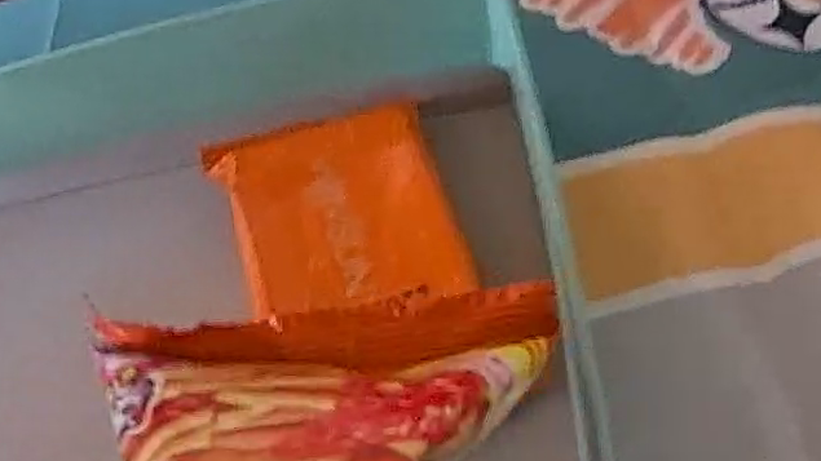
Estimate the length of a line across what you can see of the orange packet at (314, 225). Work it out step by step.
True span ~ 5.7 cm
Edges: (239, 244), (444, 193)
Span in the image = sqrt((444 - 239)**2 + (244 - 193)**2) = 211 px
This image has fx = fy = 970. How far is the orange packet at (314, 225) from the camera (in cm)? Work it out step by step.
Distance = focal length * true span / span in the image = 970 * 5.7 / 211 = 26.2 cm
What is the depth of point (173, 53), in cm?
28.5
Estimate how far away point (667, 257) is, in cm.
24.6
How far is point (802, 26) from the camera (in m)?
0.286
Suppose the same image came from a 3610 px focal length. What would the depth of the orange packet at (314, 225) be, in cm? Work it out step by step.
Distance = focal length * true span / span in the image = 3610 * 5.7 / 211 = 97.5 cm
